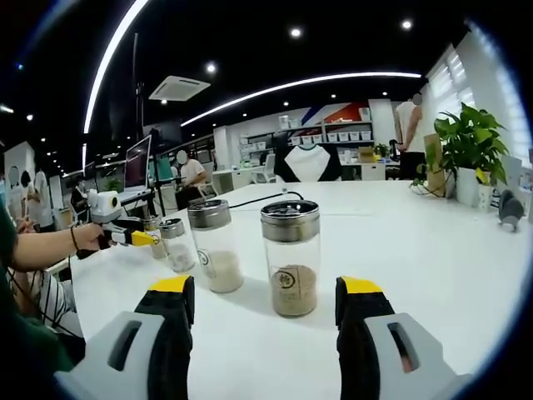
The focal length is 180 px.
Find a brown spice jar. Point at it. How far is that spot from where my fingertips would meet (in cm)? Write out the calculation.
Where the fingertips would meet: at (279, 271), depth ≈ 12.8 cm
Brown spice jar: at (291, 257), depth ≈ 14.5 cm
Ahead = object depth - fingertip depth = 14.5 - 12.8 = 1.7 cm
Right of the fingertips ≈ 1.2 cm
Down from the fingertips ≈ -0.6 cm
Total distance = √(ahead² + right² + down²) = √(1.7² + 1.2² + (-0.6)²) = 2.2 cm
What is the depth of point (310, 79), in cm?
292.5
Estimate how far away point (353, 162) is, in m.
2.539
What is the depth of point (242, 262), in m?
0.293
